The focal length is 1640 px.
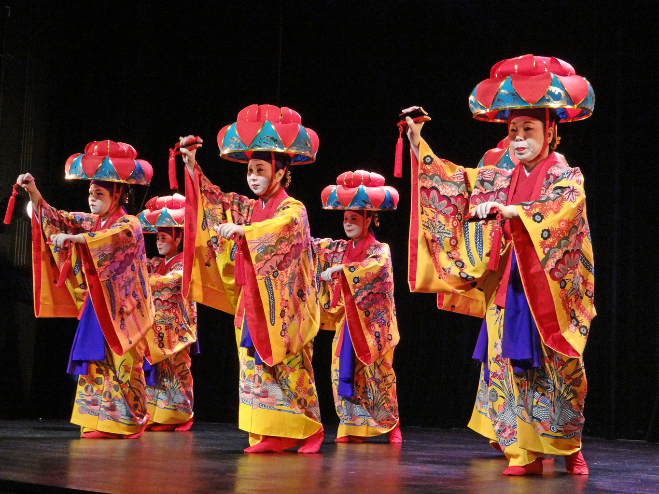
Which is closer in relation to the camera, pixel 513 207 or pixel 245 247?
pixel 513 207

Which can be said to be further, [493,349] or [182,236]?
[182,236]

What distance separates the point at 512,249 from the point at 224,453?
2.24 meters

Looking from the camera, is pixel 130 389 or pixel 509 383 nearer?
pixel 509 383

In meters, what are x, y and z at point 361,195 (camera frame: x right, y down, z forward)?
(0.20, -0.33, 10.38)

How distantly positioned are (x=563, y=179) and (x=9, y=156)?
7553 millimetres

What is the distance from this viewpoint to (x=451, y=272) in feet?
22.1

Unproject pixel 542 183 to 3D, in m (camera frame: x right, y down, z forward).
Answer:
(0.85, -0.25, 6.55)

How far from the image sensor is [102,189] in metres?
9.51

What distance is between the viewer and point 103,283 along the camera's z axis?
29.8 ft

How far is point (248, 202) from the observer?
847 cm

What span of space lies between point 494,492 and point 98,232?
4.02 meters

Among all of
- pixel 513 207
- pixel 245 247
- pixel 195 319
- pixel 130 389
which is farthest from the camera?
pixel 195 319

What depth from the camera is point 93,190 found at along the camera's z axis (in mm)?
9528

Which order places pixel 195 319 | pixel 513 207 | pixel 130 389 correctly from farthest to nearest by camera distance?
pixel 195 319
pixel 130 389
pixel 513 207

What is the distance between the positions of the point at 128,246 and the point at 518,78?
133 inches

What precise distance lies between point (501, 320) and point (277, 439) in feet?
5.83

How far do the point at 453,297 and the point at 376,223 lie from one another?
345 cm

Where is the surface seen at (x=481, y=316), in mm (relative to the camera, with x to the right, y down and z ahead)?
(698, 321, 7557)

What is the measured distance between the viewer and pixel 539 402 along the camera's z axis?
6386mm

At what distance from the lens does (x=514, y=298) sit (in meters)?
6.46

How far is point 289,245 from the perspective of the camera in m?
7.94

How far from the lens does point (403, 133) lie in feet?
40.5
